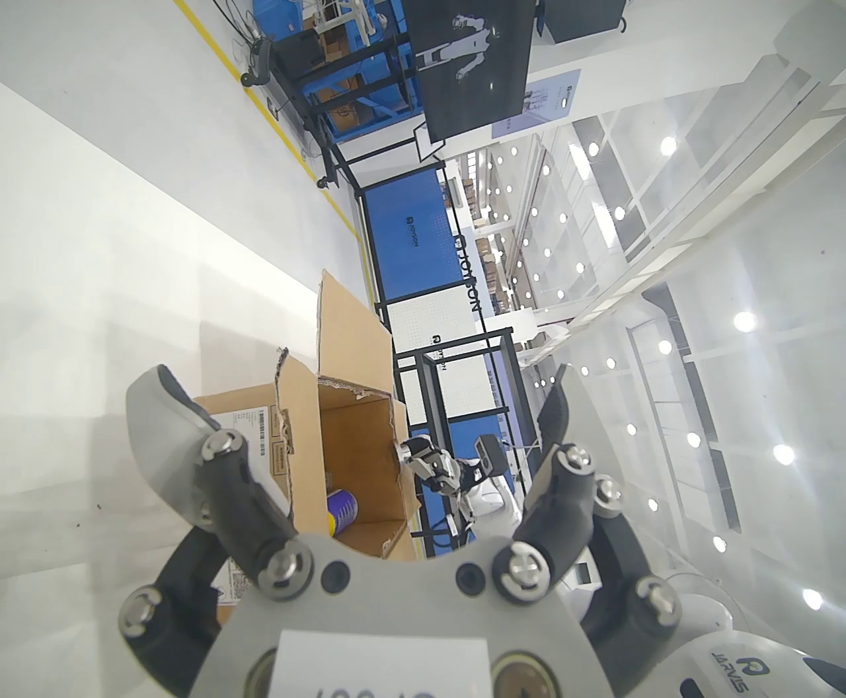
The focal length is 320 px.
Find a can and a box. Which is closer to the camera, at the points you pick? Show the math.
Can: pixel (342, 505), depth: about 52.2 cm
Box: pixel (339, 422), depth: about 61.6 cm
Comparison: 52.2 < 61.6
Answer: can
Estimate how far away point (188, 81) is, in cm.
135.5
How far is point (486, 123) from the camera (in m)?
2.663
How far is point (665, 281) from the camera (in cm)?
480.5
